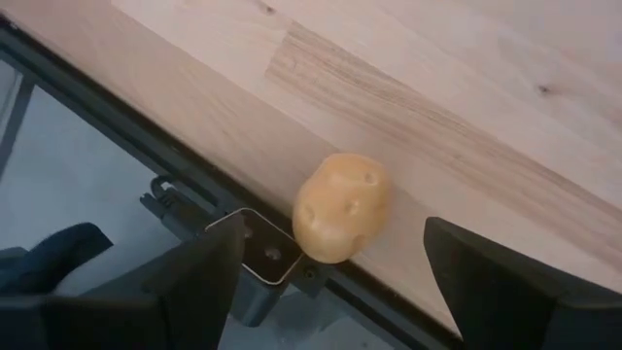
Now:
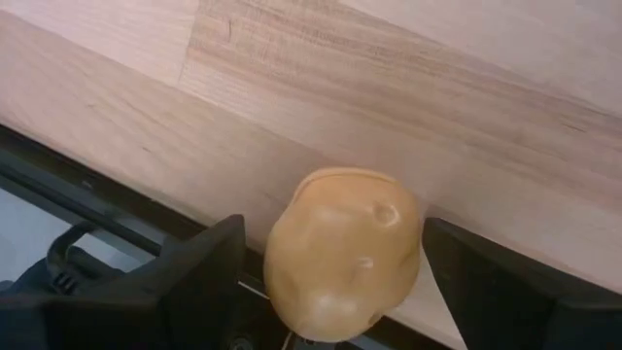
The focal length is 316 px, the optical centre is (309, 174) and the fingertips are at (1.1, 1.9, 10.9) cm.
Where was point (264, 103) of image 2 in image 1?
[308, 112]
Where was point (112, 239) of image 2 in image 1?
[185, 189]
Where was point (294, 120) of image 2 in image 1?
[325, 125]
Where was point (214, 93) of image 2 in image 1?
[277, 102]
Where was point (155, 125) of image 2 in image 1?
[234, 117]
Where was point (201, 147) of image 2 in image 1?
[262, 135]
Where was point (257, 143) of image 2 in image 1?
[298, 137]
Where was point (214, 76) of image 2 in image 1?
[279, 91]
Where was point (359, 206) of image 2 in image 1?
[356, 173]
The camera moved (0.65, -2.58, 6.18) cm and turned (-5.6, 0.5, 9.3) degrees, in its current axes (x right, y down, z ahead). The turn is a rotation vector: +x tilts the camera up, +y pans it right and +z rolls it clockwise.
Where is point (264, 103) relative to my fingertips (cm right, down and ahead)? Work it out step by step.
Same point in image 1: (308, 112)
Lens distortion: small
Corrected for the turn = (308, 112) rotated by (5.6, -0.5, -9.3) degrees = (292, 81)
Parallax in x = 292 - 264 = 28 px
Pixels from centre = 292 - 309 = -17 px
Depth = (focal length × move right - pixels from centre × move ahead) / parallax = (316 × 0.65 - (-17) × 6.18) / 28 = (205.4 - (-105.06)) / 28 = 310.46 / 28 = 11.1 cm
Right of the camera = (x - centre x) × depth / focal length = (264 - 309) × 11.1 / 316 = -1.6 cm
Down from the camera = (y - centre y) × depth / focal length = (103 - 174) × 11.1 / 316 = -2.5 cm
Offset = (right, down, depth) - fingertips = (-1.6, -2.5, 11.1) - (1.1, 1.9, 10.9) = (-2.7, -4.4, 0.2) cm
Between the fingers? no
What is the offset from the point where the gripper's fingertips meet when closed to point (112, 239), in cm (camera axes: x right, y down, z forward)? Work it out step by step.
Same point in image 1: (185, 189)
Lens distortion: small
Corrected for the turn = (185, 189) rotated by (5.6, -0.5, -9.3) degrees = (184, 178)
Parallax in x = 184 - 112 = 72 px
Pixels from centre = 184 - 309 = -125 px
Depth = (focal length × move right - pixels from centre × move ahead) / parallax = (316 × 0.65 - (-125) × 6.18) / 72 = (205.4 - (-772.5)) / 72 = 977.9 / 72 = 13.6 cm
Right of the camera = (x - centre x) × depth / focal length = (112 - 309) × 13.6 / 316 = -8.5 cm
Down from the camera = (y - centre y) × depth / focal length = (239 - 174) × 13.6 / 316 = 2.8 cm
Offset = (right, down, depth) - fingertips = (-8.5, 2.8, 13.6) - (1.1, 1.9, 10.9) = (-9.6, 0.9, 2.7) cm
Between the fingers? no
